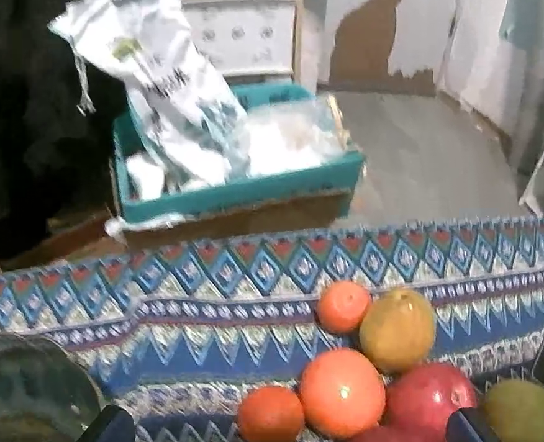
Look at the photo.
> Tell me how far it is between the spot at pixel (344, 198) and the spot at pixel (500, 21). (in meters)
1.425
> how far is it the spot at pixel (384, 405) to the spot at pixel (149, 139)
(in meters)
0.461
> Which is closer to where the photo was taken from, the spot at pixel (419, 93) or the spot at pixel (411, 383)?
spot at pixel (411, 383)
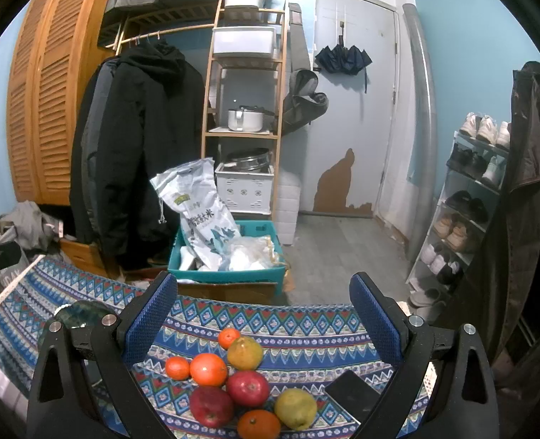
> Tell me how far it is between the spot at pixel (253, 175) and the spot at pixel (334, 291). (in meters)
0.694
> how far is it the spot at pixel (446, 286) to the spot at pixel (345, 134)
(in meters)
1.254
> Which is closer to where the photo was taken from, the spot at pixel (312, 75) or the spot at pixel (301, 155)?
spot at pixel (312, 75)
